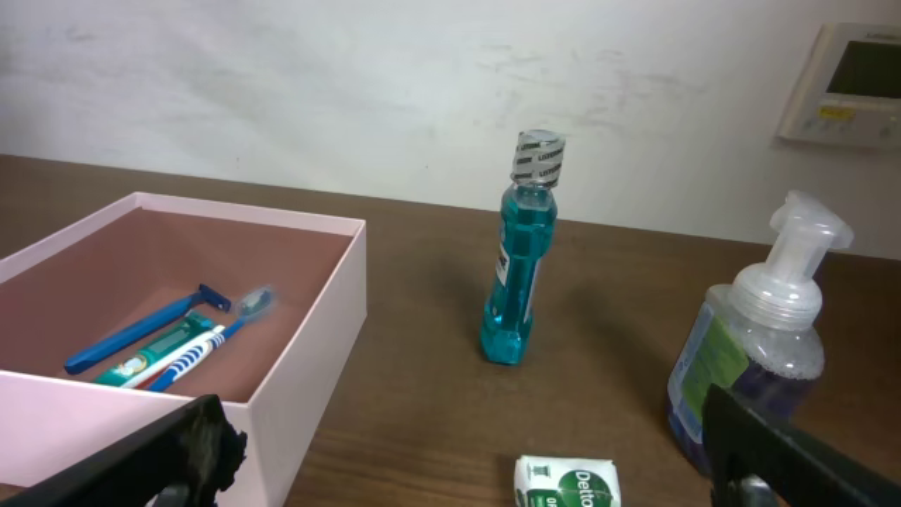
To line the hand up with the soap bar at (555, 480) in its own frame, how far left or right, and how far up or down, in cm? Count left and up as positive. (-5.7, -14.0)
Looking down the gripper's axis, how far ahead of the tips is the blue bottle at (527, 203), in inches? 8.5
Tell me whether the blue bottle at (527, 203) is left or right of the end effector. right
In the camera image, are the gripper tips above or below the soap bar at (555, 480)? Above
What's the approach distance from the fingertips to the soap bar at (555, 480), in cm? 9.8
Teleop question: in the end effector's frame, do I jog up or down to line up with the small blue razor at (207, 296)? down
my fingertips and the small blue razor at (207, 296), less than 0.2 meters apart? No
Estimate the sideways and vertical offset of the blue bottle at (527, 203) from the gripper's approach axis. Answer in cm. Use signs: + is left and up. (-5.1, -2.5)
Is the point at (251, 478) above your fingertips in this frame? No
